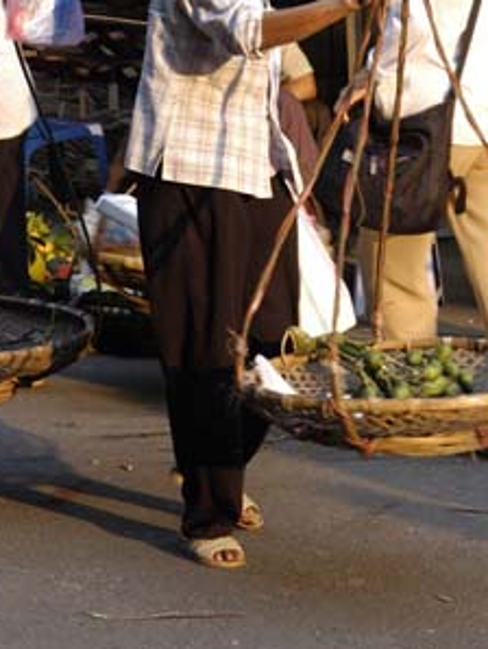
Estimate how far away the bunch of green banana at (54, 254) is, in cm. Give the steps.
Edges: (42, 212), (44, 289)
Actual size ≈ 26.4 cm
Apparent size = √((44 − 42)² + (289 − 212)²) = 77 px
Focal length ≈ 3840 px
Distance from the camera = focal length × actual size ÷ apparent size = 3840 × 26.4 ÷ 77 = 1316.6 cm
